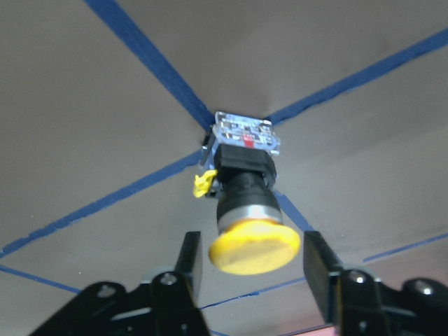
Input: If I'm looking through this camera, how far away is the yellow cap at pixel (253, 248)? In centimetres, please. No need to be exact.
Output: roughly 15 cm
